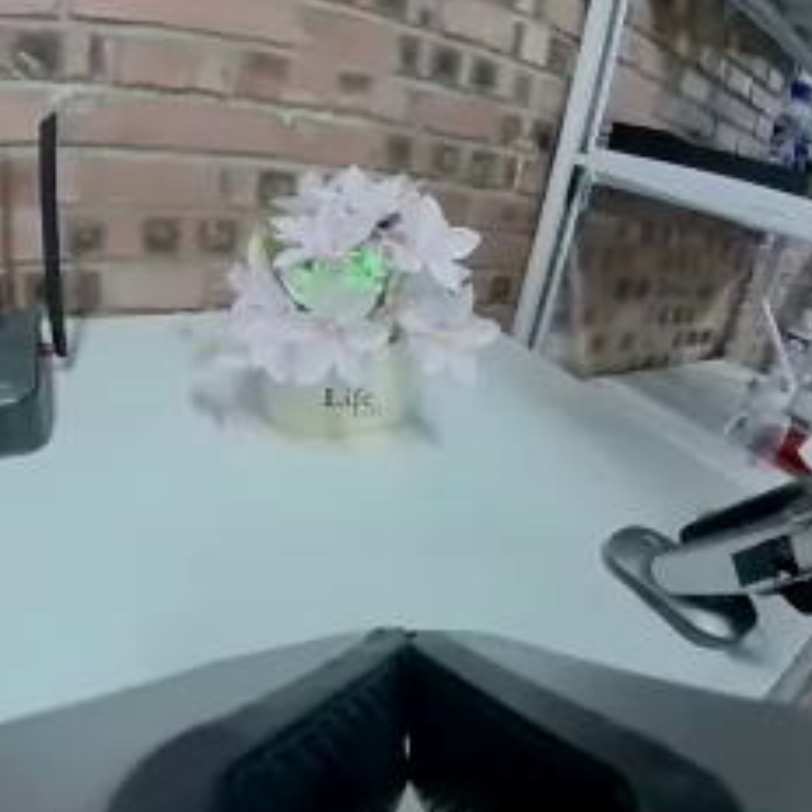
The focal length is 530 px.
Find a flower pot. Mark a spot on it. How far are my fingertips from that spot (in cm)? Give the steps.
Where the fingertips would meet: pixel (434, 613), depth ≈ 11.0 cm
Flower pot: pixel (306, 411), depth ≈ 40.4 cm
Ahead = object depth - fingertip depth = 40.4 - 11.0 = 29.4 cm
Right of the fingertips ≈ -7.9 cm
Down from the fingertips ≈ -2.2 cm
Total distance = √(ahead² + right² + down²) = √(29.4² + (-7.9)² + (-2.2)²) = 30.5 cm
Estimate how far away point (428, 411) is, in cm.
48.6
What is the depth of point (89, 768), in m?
0.054
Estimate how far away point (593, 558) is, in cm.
34.0
